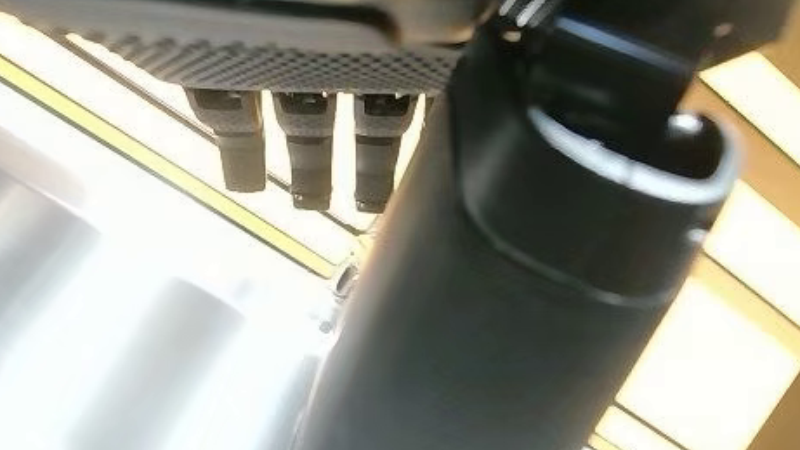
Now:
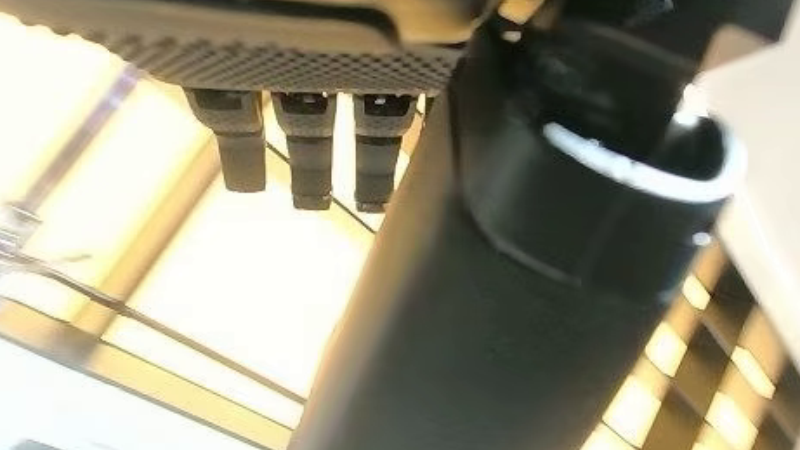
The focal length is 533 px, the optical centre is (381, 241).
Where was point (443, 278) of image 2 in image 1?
on the gripper
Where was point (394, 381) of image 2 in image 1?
on the gripper
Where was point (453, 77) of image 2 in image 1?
on the gripper
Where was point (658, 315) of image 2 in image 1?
on the gripper
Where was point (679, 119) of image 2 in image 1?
on the gripper
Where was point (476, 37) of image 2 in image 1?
on the gripper
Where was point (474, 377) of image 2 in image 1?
on the gripper
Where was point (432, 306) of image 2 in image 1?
on the gripper
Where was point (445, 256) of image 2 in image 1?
on the gripper
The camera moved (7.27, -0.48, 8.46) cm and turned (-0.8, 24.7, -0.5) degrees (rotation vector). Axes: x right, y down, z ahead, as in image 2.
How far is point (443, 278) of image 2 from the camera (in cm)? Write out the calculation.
Same point in image 1: it moves with the camera, so can't triangulate
Depth by eye ≈ 6.2 cm
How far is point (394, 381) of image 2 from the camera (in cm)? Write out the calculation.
Same point in image 1: it moves with the camera, so can't triangulate
Depth by eye ≈ 6.9 cm
